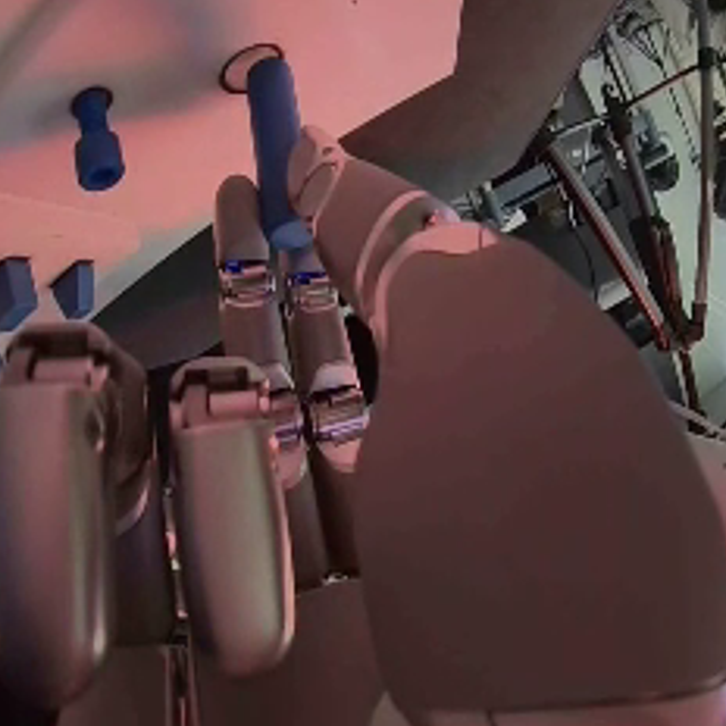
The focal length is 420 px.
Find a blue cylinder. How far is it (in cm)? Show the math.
Pixel: (98, 154)
Edge pixels: (92, 88), (101, 188)
Span in the image = sqrt((101 - 92)^2 + (188 - 88)^2) = 100 px
Actual span ≈ 2.3 cm
Distance = focal length * actual span / span in the image = 420 * 2.3 / 100 = 9.7 cm
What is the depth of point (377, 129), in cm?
24.9
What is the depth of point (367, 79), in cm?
18.3
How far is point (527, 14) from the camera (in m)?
0.200
